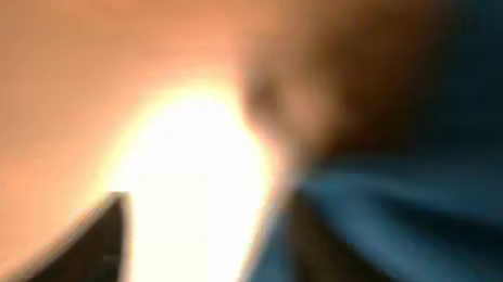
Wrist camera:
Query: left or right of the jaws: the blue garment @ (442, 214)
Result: right
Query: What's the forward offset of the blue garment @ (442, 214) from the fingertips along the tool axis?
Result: 1.5 cm
